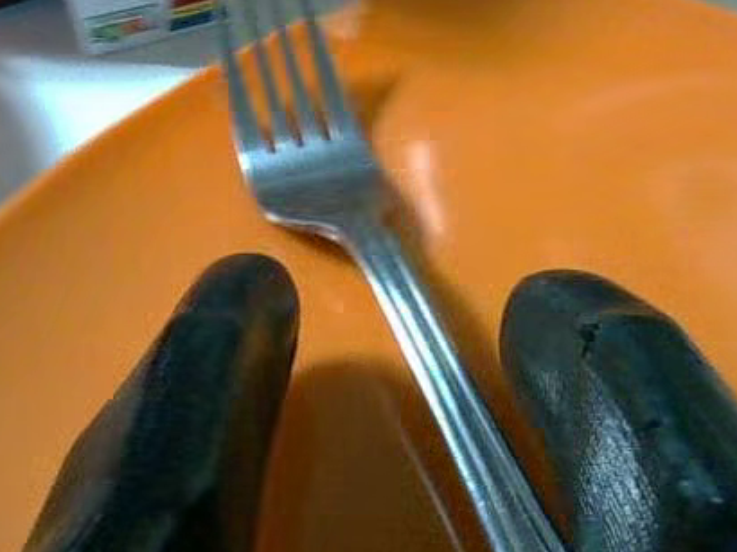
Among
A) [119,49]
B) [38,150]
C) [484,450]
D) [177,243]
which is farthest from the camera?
[119,49]

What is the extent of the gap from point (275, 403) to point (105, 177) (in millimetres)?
71

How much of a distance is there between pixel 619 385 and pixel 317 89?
105 mm

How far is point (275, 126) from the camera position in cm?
14.8

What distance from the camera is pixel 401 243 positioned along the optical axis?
0.13 m

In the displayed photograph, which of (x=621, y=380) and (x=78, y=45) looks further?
(x=78, y=45)

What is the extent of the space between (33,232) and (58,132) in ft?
0.18

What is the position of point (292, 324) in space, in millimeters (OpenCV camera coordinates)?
(-11, 7, 101)

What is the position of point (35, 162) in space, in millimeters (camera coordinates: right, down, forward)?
(-77, -26, 165)

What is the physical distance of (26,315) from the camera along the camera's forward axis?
0.390ft

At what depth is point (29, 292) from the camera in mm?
121

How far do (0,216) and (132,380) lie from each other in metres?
0.07

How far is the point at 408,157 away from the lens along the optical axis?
0.15m

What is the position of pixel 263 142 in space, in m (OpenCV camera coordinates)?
(-0.021, -0.027, 0.145)

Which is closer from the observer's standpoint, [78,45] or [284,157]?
[284,157]

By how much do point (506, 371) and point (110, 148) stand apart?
0.09m

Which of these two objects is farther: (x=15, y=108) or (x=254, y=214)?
(x=15, y=108)

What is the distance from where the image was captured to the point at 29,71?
0.647 feet

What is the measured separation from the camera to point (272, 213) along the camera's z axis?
135mm

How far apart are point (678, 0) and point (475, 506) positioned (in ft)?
0.42

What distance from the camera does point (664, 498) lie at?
6.2 cm

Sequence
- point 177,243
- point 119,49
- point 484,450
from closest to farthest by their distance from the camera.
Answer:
point 484,450, point 177,243, point 119,49

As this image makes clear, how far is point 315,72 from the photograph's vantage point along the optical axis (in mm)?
160
